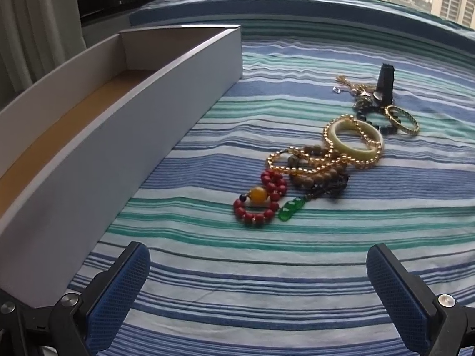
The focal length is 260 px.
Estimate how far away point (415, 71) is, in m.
0.529
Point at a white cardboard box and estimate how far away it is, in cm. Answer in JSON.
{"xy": [43, 239], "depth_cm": 15.4}
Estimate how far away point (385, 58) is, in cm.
57.3
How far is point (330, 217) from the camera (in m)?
0.250
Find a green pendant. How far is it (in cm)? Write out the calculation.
Location: (291, 207)
Edge pixels: (279, 218), (303, 197)
Span in the image = sqrt((303 - 279)^2 + (218 - 197)^2) = 32 px
Physical span ≈ 3.3 cm
Depth = focal length * physical span / span in the image = 260 * 3.3 / 32 = 26.8 cm
